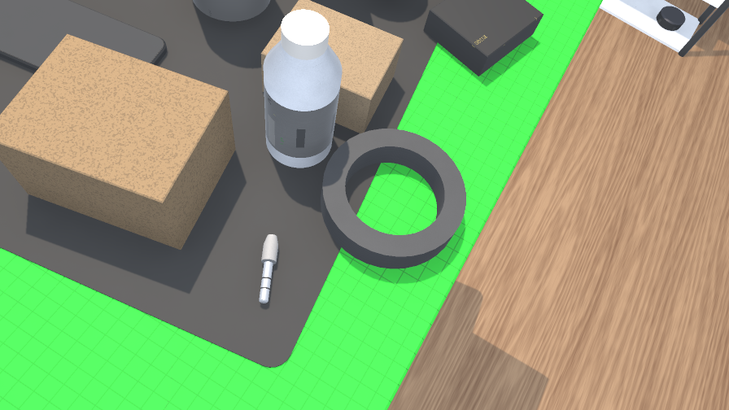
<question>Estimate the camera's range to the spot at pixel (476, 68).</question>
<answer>52 cm</answer>
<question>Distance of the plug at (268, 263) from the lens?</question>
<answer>40 cm</answer>
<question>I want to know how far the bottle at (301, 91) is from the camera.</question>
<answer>37 cm</answer>
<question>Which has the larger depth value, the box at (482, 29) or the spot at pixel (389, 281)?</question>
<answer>the box at (482, 29)</answer>
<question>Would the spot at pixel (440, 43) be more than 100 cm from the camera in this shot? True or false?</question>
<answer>false</answer>
